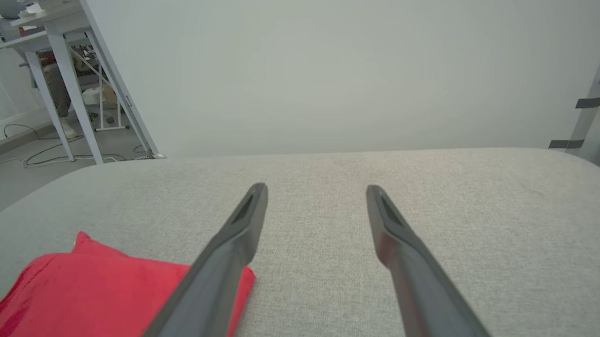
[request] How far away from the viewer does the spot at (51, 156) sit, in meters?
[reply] 1.909 m.
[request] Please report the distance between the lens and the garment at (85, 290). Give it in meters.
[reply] 0.223 m.
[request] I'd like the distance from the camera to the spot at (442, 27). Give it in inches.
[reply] 18.7 in.
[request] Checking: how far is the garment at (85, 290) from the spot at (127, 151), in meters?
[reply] 1.848 m.
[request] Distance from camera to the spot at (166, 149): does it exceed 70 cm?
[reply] Yep.
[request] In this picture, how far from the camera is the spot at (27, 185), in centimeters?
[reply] 152.2 cm.
